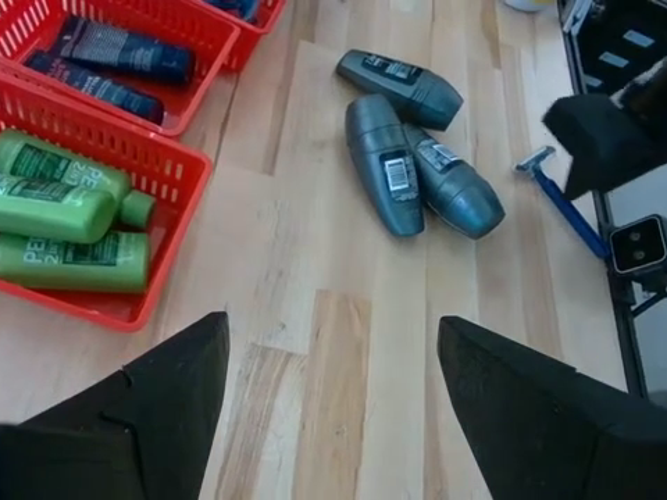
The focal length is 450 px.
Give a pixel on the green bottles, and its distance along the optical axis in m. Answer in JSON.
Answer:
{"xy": [34, 221], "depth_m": 0.224}

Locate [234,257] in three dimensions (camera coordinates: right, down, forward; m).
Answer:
(-0.070, 0.005, 0.310)

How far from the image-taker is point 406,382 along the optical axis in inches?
12.65

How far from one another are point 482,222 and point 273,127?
0.184m

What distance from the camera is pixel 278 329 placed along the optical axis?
0.991ft

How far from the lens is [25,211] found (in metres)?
0.223

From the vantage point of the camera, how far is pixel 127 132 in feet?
0.848

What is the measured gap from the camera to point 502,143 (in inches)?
18.09

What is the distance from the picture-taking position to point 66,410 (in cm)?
5.8

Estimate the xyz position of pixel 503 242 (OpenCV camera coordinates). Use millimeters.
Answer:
(148, -7, 408)

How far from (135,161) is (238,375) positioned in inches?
5.95

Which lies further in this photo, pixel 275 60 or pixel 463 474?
pixel 275 60

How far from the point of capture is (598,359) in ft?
1.287

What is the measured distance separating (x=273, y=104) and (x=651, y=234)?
34.6 centimetres

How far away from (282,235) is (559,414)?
27.4 centimetres

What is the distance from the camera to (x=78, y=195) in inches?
9.18

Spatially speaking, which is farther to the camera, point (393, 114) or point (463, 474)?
point (393, 114)

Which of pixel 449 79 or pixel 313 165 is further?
pixel 449 79
